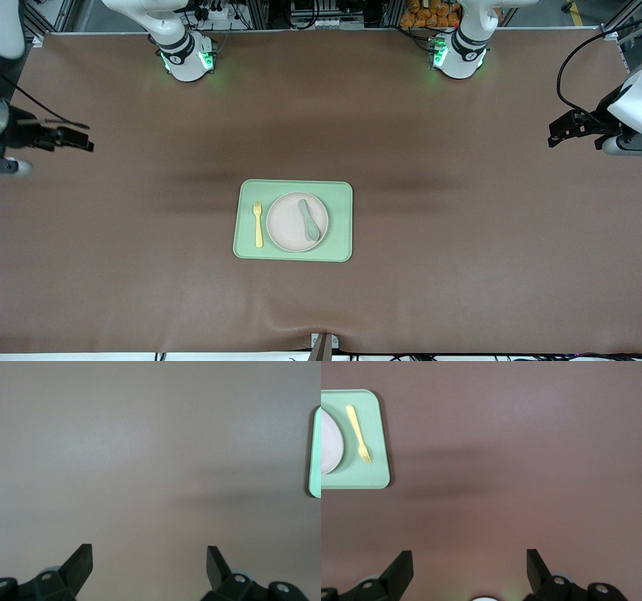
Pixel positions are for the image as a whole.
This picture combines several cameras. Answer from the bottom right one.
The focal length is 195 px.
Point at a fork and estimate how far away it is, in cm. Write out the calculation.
Location: (359, 433)
Edge pixels: (348, 405), (367, 462)
Apparent size = √((367 - 348)² + (462 - 405)²) = 60 px
Real size ≈ 15.3 cm
Depth = focal length · real size / apparent size = 195 · 15.3 / 60 = 49.7 cm
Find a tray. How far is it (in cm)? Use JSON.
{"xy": [373, 468], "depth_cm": 55.0}
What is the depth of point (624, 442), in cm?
49.3
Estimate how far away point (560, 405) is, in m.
0.477
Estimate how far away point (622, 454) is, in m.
0.502
